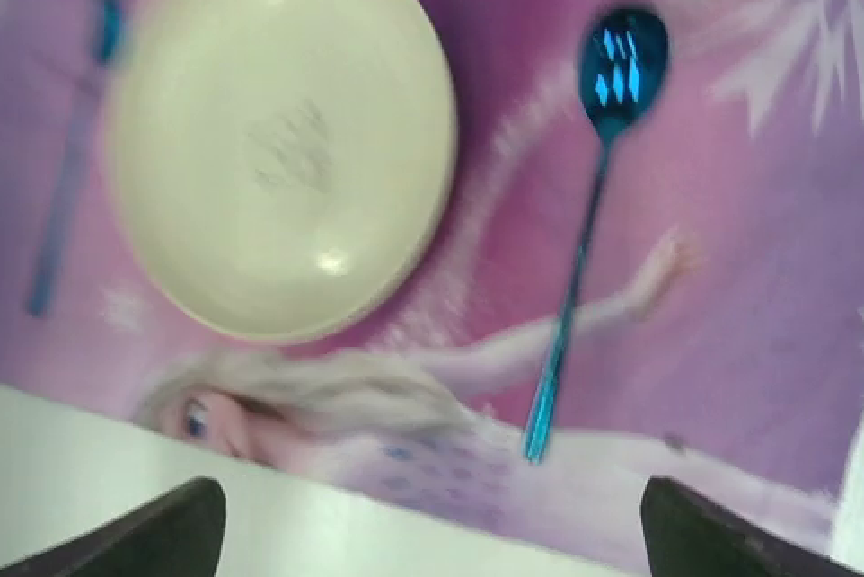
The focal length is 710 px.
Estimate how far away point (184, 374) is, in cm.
41.5
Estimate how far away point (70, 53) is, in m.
0.42
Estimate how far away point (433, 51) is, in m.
0.34
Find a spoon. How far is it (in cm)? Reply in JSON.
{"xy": [625, 44], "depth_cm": 31.5}
